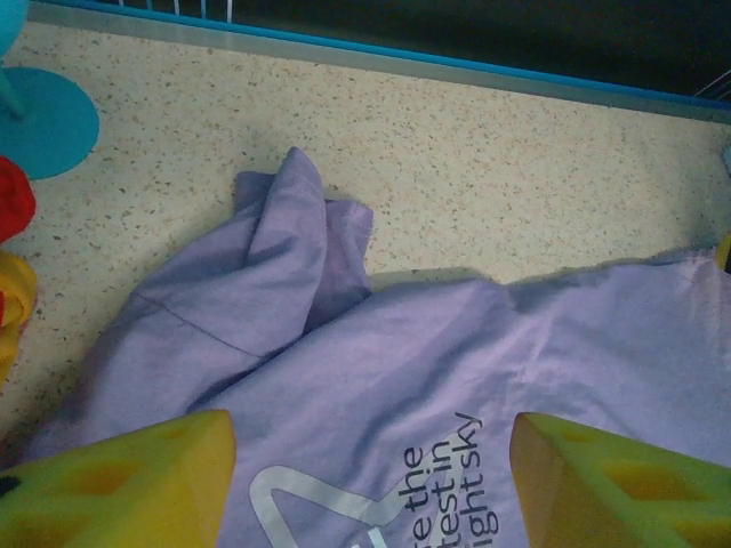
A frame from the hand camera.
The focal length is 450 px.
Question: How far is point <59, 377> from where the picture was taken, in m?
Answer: 0.23

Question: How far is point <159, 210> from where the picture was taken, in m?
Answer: 0.27

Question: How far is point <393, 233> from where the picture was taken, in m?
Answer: 0.32

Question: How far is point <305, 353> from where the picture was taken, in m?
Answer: 0.25

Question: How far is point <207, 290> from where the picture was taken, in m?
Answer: 0.23

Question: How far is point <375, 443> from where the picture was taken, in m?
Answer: 0.27

